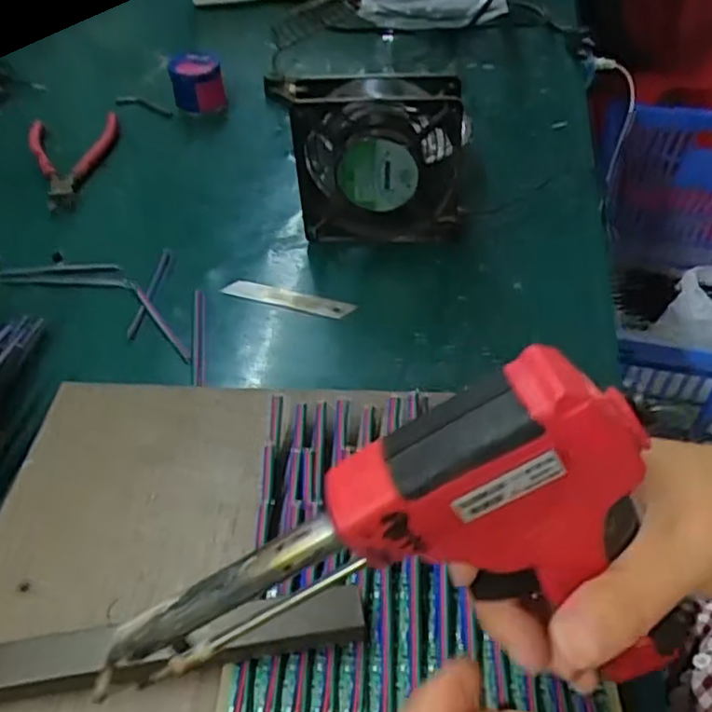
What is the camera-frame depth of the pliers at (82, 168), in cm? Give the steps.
Opposite edges: (114, 112), (51, 210)
Physical span across the view ≈ 11.0 cm
Span in pixels = sqrt((114 - 51)^2 + (210 - 112)^2) = 117 px
Focal length ≈ 690 px
Depth = focal length * physical span / span in pixels = 690 * 11.0 / 117 = 64.9 cm
